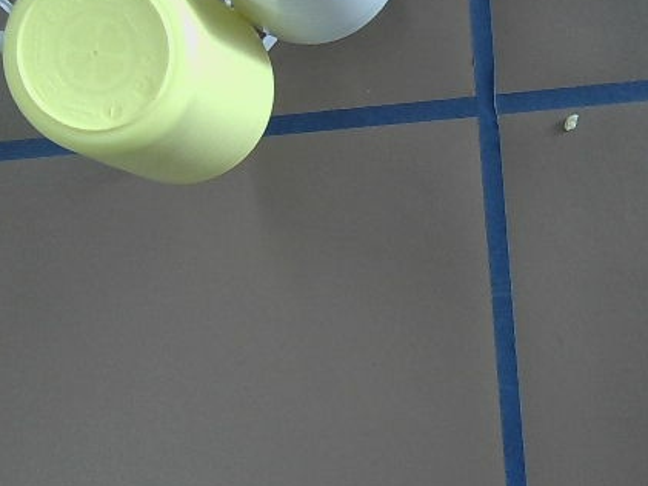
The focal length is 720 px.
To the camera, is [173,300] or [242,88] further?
[173,300]

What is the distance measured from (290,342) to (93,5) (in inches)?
8.06

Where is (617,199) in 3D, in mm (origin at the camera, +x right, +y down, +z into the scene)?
(142, -21, 339)

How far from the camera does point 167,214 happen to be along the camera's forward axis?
1.199 feet

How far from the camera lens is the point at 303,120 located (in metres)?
0.354

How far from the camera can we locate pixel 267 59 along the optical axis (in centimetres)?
27.5

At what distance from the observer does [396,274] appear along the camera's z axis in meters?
0.354

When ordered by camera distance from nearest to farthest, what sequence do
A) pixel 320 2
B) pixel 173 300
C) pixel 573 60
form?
pixel 320 2 < pixel 573 60 < pixel 173 300

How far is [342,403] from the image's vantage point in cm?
36.3

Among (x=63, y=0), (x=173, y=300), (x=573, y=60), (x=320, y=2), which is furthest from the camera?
(x=173, y=300)

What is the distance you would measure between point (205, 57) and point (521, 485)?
0.264m

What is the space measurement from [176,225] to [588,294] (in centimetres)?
20.7

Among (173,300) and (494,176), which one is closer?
(494,176)

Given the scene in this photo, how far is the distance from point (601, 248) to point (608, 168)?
0.127 feet

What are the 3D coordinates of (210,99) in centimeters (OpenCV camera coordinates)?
(-3.4, -4.4, 21.8)

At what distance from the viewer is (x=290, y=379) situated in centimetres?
36.5

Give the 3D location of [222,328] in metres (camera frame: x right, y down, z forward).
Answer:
(-0.051, 0.043, 0.367)

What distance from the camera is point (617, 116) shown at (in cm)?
33.6

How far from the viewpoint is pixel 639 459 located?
34.7cm

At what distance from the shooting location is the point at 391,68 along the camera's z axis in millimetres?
347

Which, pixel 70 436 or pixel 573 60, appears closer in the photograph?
pixel 573 60

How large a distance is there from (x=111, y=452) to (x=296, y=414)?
0.099 m

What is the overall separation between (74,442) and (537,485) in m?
0.238
